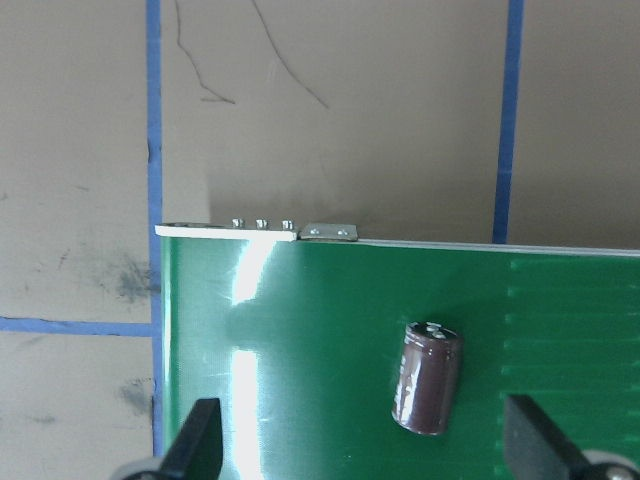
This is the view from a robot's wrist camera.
### Is the capacitor left or right of the robot hand?
right

### Along the approach direction, how far is the capacitor past the fingertips?
88 millimeters

